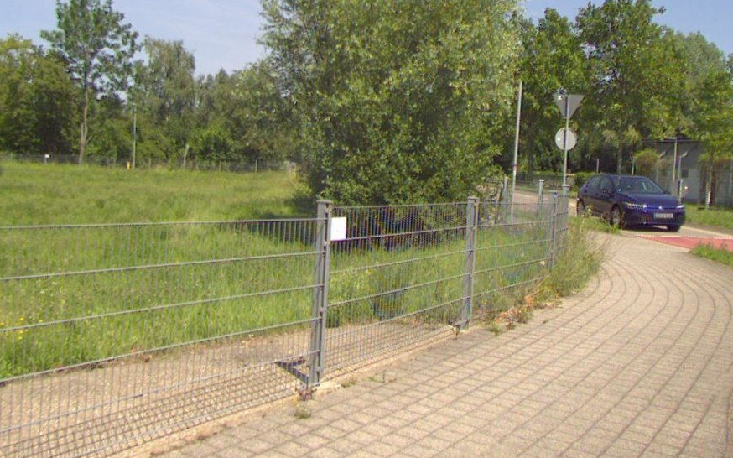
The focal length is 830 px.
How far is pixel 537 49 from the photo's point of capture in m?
60.1

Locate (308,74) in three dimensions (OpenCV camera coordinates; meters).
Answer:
(-1.33, -3.36, 18.56)

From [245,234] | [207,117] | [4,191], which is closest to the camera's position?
[245,234]

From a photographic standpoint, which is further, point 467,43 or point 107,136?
point 107,136

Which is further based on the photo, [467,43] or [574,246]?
[467,43]

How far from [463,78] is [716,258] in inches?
278

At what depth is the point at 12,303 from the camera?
8.34 meters

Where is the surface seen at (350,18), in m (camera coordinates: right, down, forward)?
(-0.37, -4.37, 17.69)

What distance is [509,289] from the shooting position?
8.88 metres

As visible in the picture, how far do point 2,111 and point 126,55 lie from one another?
10.6 m

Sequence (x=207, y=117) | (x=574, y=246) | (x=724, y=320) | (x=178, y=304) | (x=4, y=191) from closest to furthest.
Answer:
(x=178, y=304)
(x=724, y=320)
(x=574, y=246)
(x=4, y=191)
(x=207, y=117)

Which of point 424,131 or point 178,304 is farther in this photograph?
point 424,131

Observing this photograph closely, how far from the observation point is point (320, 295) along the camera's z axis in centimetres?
769

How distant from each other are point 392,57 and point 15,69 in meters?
51.0

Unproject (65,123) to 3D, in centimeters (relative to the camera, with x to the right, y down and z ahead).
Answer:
(-2323, -778, 6235)

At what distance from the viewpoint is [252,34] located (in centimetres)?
1886

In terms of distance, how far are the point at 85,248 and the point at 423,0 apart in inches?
353

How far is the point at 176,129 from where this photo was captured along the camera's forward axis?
2998 inches

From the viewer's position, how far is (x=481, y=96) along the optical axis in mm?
17413

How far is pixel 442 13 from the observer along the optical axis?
17061 millimetres

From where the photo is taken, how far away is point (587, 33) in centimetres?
4912

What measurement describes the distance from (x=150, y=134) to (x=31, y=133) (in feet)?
45.0

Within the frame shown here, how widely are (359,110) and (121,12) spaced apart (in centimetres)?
5323
